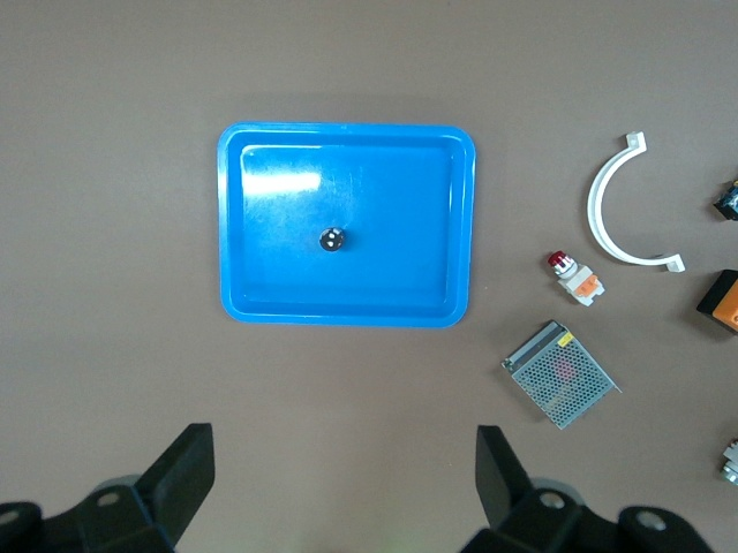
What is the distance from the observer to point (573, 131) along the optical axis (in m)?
0.597

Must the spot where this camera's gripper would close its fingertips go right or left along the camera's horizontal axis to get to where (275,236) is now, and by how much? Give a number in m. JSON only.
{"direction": "left", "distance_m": 0.125}

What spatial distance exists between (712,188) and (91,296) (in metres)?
0.881

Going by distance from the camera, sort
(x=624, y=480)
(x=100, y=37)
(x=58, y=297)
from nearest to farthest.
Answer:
(x=100, y=37) < (x=58, y=297) < (x=624, y=480)

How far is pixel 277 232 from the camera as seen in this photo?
618 millimetres

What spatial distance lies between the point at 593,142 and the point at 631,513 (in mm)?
604

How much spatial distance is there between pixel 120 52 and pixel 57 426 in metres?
0.544

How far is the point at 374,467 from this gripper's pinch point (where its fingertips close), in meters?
0.552

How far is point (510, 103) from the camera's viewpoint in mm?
592

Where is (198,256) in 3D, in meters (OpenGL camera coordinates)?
(-0.243, 0.035, -0.624)

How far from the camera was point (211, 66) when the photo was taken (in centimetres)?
58.6

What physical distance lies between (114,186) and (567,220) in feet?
2.054

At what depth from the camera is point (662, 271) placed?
62.6 cm

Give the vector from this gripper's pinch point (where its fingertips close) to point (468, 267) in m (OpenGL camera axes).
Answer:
(0.138, 0.080, -0.433)

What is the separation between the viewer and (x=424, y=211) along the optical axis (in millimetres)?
613

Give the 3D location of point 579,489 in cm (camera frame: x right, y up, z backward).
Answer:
(31.5, -31.7, -67.6)

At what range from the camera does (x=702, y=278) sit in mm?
628

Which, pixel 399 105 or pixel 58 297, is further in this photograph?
pixel 58 297

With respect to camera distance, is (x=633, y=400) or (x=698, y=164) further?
(x=633, y=400)

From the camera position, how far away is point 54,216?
615 mm

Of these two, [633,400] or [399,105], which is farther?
[633,400]

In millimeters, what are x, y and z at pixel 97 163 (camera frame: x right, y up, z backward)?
(-375, 162, -604)

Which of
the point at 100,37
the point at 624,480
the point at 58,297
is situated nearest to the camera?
the point at 100,37

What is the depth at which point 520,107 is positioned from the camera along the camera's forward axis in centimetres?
59.2

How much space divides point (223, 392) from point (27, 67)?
20.04 inches

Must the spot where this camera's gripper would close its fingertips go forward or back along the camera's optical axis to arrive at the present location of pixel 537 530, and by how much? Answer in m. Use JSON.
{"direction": "back", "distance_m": 0.071}

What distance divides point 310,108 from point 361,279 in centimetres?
23.9
